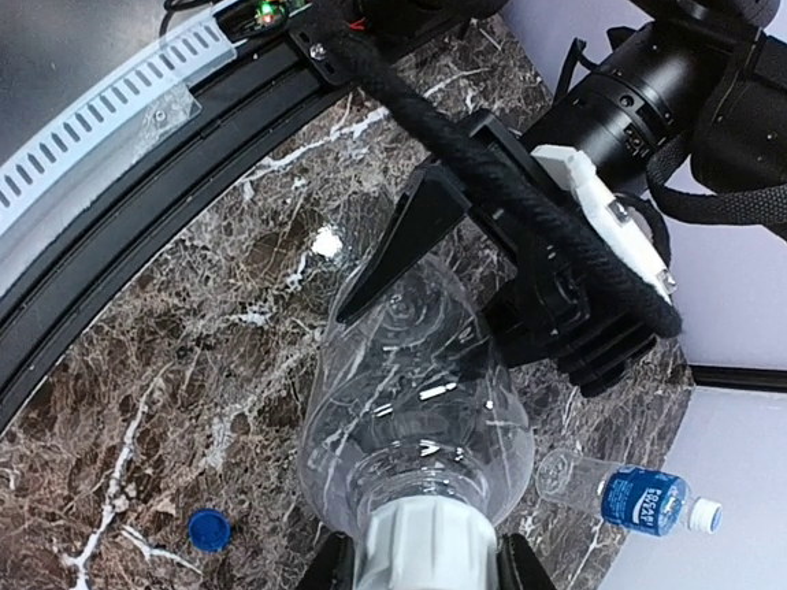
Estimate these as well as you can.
The sideways direction that takes the gripper toward the blue cap located at x=208, y=524 is left.
In this picture, the white cap located at x=427, y=576 is positioned, with respect to the blue label, to the left.
the depth move for the blue label to reach the white cap located at x=427, y=576, relative to the camera, is closer
Judged by distance to the camera, the blue cap located at x=208, y=524 versus the white cap located at x=427, y=576 is farther.
